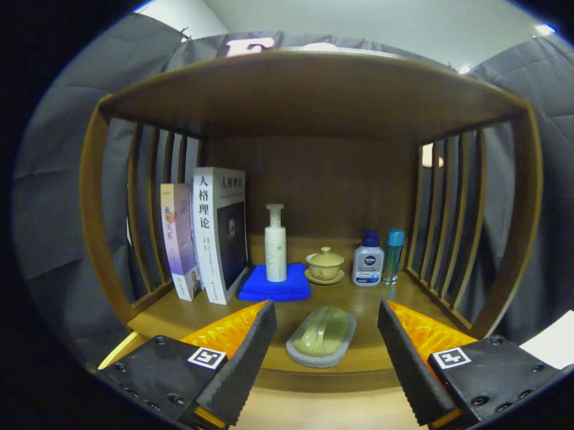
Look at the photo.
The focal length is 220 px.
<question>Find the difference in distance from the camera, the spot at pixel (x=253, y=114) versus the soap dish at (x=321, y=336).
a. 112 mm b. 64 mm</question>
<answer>a</answer>
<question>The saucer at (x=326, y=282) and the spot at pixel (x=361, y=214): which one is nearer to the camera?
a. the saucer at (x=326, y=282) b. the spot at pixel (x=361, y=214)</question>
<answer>a</answer>
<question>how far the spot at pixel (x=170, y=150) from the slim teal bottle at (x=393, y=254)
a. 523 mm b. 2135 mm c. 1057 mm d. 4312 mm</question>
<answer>a</answer>
